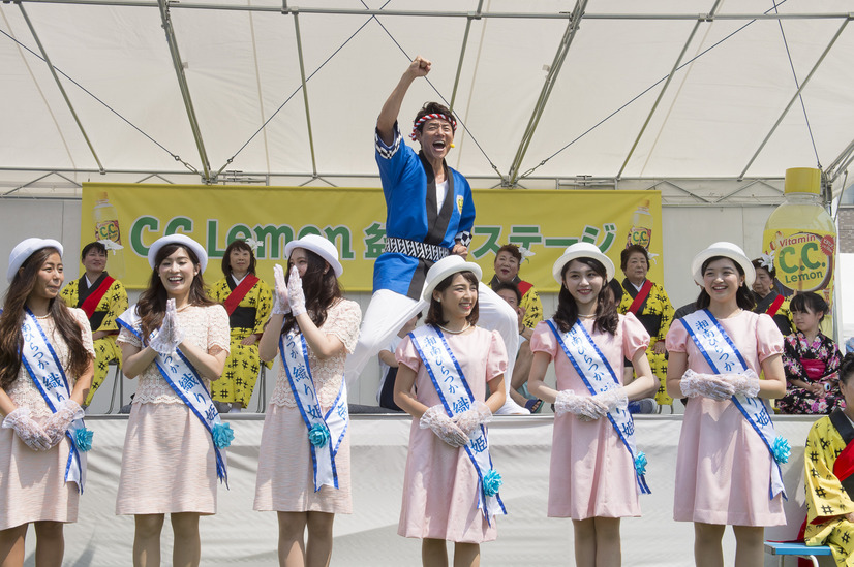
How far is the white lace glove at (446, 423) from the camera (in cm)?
304.7
